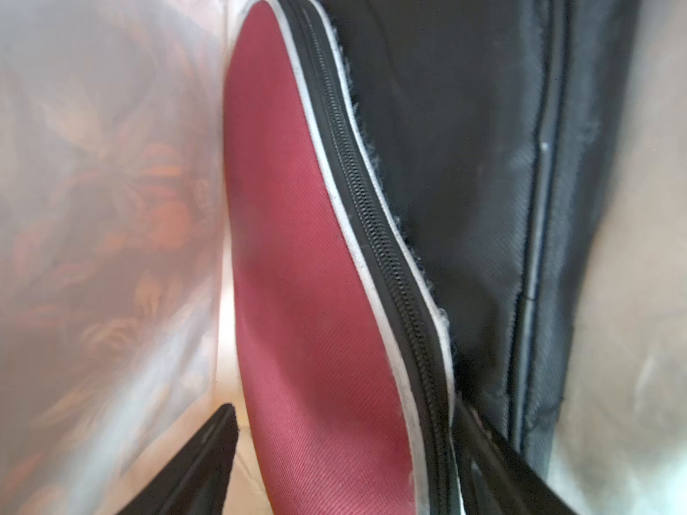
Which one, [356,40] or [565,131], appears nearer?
[565,131]

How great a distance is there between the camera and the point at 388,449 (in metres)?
0.089

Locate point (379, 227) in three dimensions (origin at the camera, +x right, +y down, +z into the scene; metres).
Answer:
(0.011, -0.009, 0.093)

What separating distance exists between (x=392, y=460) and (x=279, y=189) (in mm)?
96

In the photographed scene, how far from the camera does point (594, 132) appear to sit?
69 millimetres

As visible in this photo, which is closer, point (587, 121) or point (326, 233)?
point (587, 121)

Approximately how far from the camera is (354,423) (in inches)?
3.78

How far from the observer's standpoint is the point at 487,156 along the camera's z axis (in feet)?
0.258

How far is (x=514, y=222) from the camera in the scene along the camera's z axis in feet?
0.260

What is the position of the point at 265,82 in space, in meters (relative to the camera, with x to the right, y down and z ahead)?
(-0.032, -0.068, 0.117)

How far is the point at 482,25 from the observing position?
0.231 ft

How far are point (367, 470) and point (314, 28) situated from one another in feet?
0.471

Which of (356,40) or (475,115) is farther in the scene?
(356,40)

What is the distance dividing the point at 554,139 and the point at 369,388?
0.263ft

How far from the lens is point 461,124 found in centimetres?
8.3

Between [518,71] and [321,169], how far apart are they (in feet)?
0.192

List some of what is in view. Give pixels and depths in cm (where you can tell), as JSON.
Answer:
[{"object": "maroon case", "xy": [311, 290]}, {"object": "black-edged pouch", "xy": [468, 155], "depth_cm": 8.4}]

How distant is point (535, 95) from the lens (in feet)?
0.218
